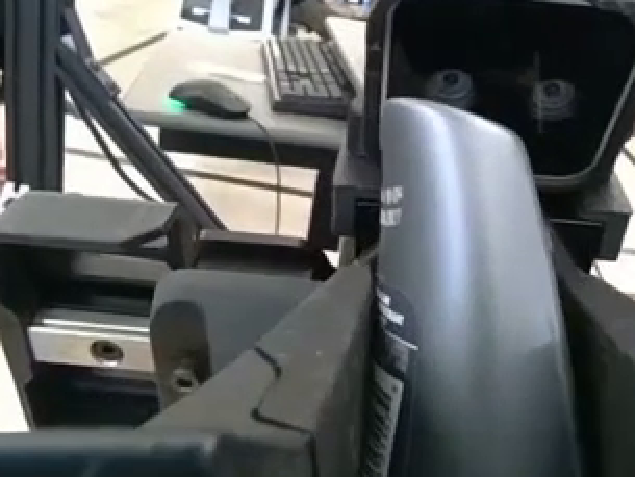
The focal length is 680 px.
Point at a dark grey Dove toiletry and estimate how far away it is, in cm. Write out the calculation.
Pixel: (475, 344)
Edges: (375, 324), (563, 324)
Size in the image = 563 − 375 = 188 px
True size ≈ 2.3 cm
Depth = focal length × true size ÷ size in the image = 680 × 2.3 ÷ 188 = 8.3 cm
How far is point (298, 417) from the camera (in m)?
0.062
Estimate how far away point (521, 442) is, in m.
0.074
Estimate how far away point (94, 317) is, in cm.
12.6
